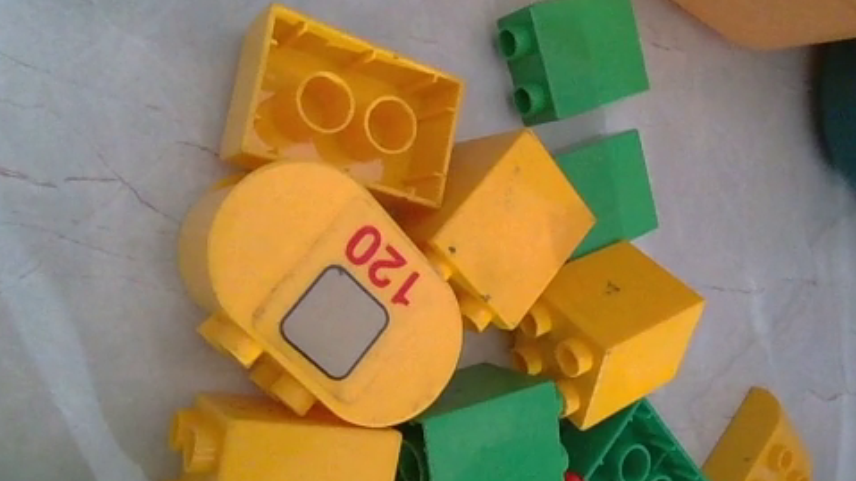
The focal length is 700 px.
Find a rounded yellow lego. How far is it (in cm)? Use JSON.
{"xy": [335, 315], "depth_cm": 14.4}
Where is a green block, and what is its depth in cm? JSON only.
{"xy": [574, 52], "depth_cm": 19.5}
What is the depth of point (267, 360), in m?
0.15
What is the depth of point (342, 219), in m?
0.14
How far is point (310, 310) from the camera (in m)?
0.14
